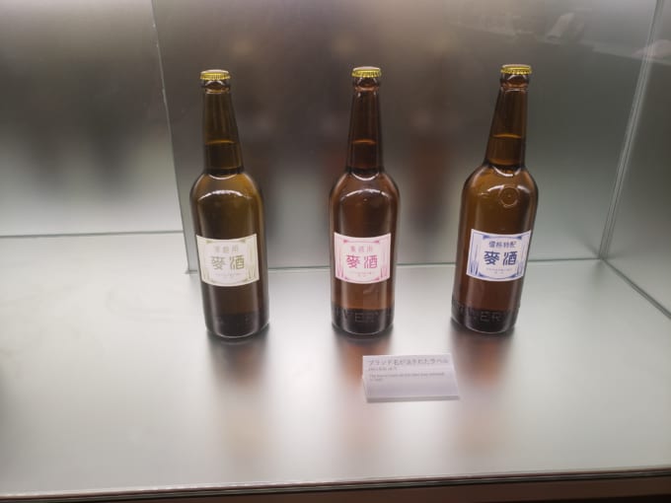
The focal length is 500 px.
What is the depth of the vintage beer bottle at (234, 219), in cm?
54.9
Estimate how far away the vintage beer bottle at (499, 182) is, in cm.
55.2
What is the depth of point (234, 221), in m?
0.511
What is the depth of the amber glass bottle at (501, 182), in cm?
55.2
